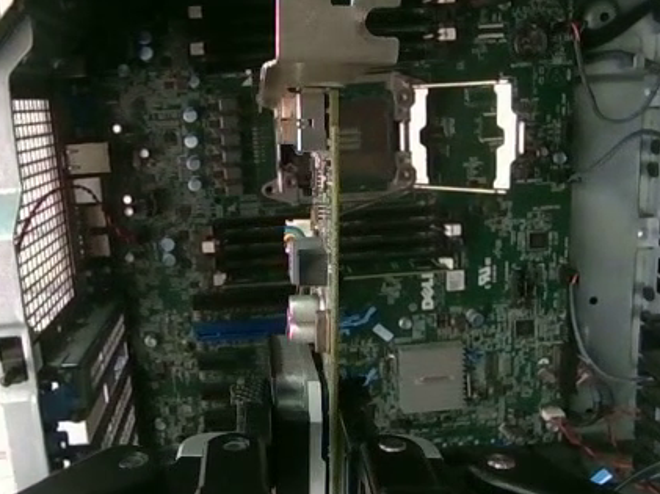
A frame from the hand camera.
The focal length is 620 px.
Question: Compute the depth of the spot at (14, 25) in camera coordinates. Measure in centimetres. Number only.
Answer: 21.6

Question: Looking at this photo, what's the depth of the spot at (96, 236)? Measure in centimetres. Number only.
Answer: 35.7

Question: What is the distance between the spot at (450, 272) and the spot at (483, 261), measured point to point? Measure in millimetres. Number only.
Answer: 22

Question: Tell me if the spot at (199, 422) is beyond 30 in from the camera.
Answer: no

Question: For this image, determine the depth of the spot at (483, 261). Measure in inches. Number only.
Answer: 16.1

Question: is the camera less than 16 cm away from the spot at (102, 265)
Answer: no

